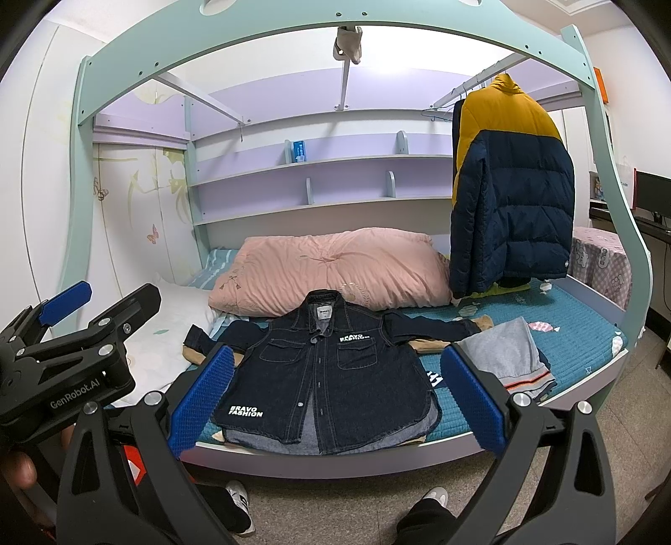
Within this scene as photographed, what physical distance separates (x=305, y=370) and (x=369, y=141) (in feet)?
4.12

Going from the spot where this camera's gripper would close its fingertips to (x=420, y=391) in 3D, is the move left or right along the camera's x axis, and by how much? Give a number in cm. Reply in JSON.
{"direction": "right", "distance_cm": 20.3}

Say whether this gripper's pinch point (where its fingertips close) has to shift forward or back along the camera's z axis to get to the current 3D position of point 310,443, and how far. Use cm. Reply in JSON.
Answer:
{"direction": "forward", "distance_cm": 32.6}

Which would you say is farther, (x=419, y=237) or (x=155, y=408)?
(x=419, y=237)

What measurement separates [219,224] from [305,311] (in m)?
0.95

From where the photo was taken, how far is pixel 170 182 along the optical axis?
1.14 m

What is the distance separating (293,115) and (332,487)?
69.57 inches

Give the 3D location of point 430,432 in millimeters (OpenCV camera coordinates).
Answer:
(204, 340, 450)

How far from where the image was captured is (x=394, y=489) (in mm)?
636

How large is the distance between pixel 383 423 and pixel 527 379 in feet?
1.26

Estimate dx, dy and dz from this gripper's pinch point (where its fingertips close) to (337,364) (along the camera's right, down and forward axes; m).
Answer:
(0.006, 0.222, 0.567)

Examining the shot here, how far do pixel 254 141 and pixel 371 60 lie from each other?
879 mm

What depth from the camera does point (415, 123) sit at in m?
1.32

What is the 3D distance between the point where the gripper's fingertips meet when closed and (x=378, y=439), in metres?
0.45

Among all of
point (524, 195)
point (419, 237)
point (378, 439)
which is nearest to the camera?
point (378, 439)

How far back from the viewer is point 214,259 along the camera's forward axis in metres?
1.46

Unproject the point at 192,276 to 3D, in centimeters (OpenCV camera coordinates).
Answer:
(-84.5, 2.0, 136.2)

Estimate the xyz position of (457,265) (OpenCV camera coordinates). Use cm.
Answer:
(40.8, -2.7, 79.7)

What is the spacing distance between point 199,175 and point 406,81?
1402mm

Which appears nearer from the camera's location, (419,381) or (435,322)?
(419,381)

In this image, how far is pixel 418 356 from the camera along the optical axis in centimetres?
71.7

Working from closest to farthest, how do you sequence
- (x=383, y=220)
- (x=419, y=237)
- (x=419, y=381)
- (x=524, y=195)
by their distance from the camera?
(x=419, y=381), (x=524, y=195), (x=419, y=237), (x=383, y=220)

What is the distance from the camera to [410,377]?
60.6 cm

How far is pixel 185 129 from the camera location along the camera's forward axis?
1200mm

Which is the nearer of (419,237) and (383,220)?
(419,237)

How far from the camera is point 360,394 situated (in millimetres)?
578

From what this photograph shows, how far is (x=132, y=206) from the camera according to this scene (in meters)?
0.86
